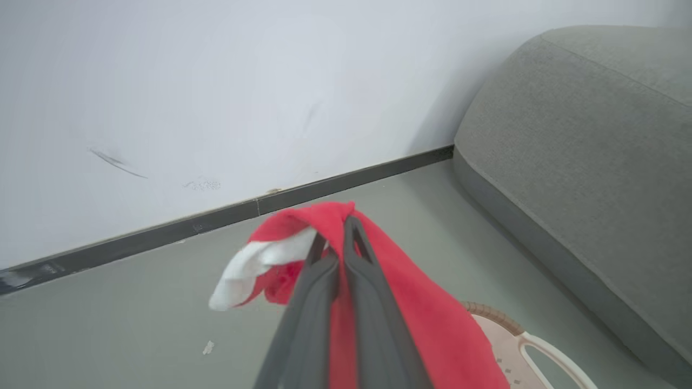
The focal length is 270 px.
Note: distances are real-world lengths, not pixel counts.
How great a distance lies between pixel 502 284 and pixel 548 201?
16.3cm

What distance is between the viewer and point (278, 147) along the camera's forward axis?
416 mm

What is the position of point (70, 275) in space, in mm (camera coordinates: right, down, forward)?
(-411, 99, 367)

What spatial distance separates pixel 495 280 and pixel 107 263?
2.092ft

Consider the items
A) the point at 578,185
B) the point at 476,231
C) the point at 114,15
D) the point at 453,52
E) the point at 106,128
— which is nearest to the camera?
the point at 114,15

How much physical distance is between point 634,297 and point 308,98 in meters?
0.510

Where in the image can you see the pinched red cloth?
(411,303)

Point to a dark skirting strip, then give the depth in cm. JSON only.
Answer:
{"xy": [226, 216], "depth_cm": 46.2}

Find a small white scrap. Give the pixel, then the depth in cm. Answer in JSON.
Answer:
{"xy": [208, 347], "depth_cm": 33.2}

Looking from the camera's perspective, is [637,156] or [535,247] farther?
[535,247]

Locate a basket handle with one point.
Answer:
(546, 356)

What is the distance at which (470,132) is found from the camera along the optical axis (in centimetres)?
48.1

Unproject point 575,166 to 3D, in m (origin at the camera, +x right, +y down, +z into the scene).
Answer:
(0.310, -0.057, 0.347)

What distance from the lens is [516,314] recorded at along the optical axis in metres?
0.421

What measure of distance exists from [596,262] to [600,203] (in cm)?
8.4

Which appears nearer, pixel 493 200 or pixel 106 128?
pixel 106 128

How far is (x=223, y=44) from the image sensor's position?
0.915ft

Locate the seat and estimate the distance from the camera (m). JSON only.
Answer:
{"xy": [584, 161], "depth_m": 0.338}

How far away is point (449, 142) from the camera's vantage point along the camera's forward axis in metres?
0.616

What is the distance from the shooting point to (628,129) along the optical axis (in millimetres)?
300

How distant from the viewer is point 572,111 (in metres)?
0.340

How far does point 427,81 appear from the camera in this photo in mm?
446
